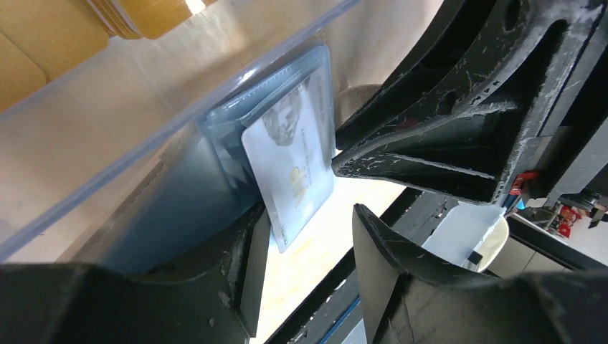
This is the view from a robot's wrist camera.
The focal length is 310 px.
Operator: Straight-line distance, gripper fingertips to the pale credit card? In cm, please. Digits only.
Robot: 3.6
